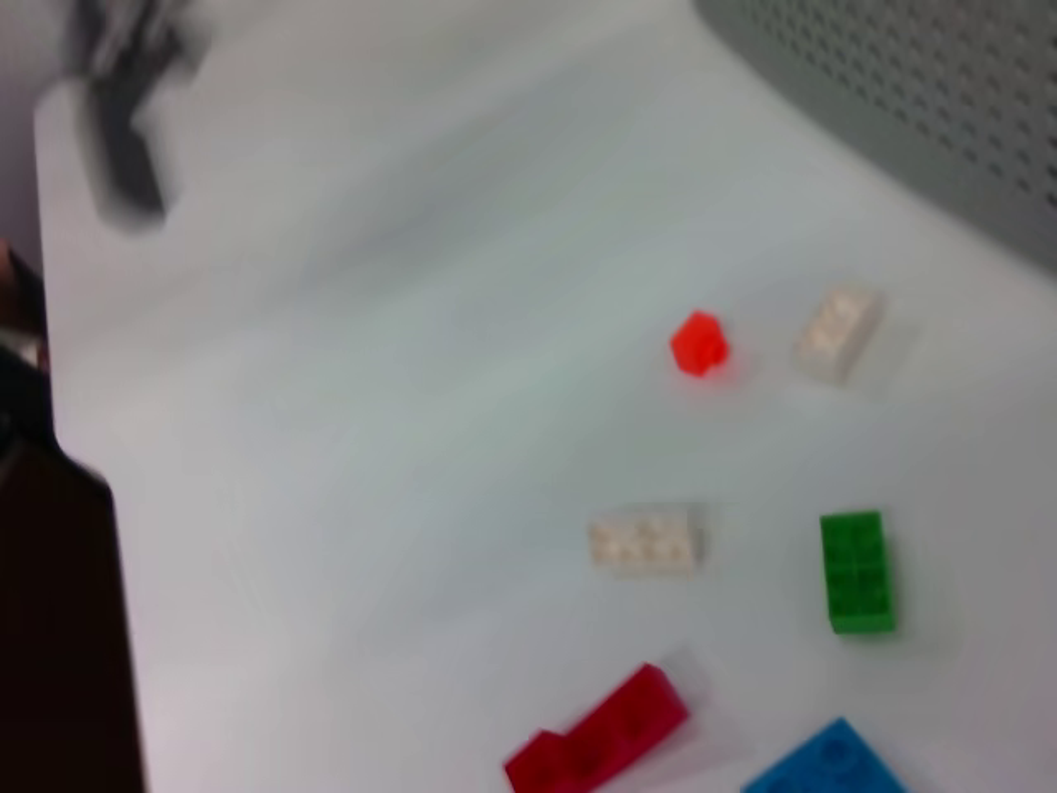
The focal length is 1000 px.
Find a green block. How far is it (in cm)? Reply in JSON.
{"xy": [857, 570], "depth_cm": 26.9}
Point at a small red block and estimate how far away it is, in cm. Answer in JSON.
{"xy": [699, 344], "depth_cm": 33.4}
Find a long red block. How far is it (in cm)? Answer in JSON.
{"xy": [598, 731], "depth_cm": 26.8}
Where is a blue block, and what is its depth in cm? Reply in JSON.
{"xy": [826, 762], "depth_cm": 24.4}
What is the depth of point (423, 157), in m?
0.485
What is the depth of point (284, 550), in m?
0.360
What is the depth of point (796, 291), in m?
0.349
